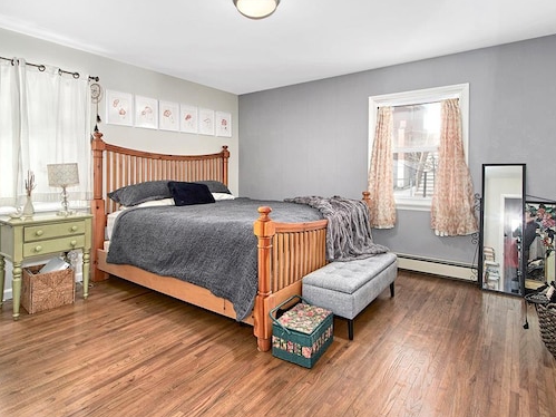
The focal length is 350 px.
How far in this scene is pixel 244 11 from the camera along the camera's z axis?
2578mm

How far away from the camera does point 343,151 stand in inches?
184

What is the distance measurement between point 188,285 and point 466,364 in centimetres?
200

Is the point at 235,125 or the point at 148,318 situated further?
the point at 235,125

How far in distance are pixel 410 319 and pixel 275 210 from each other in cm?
152

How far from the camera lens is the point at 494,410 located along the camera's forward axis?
5.74 feet

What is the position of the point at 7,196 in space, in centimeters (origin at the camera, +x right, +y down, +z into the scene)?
(-251, -11, 313)

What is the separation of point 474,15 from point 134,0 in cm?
276

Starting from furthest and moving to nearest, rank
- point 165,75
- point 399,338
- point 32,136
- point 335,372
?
point 165,75, point 32,136, point 399,338, point 335,372

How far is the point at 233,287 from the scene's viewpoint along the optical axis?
7.99ft

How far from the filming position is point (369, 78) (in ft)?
14.5

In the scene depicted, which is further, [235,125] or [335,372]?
[235,125]

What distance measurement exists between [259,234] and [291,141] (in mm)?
3121

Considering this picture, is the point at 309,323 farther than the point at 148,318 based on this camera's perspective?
No

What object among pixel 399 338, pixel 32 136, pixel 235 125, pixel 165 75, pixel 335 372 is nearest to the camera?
pixel 335 372

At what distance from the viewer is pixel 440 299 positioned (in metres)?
3.33

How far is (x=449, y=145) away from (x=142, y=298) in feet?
11.8

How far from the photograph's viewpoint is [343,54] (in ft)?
12.5

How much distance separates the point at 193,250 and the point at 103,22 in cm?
216

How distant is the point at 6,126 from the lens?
10.1 feet

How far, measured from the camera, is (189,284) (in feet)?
9.03

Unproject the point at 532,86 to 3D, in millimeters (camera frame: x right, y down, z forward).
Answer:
(2493, -1200, 3447)

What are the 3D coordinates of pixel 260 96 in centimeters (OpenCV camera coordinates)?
(-29, -178, 545)
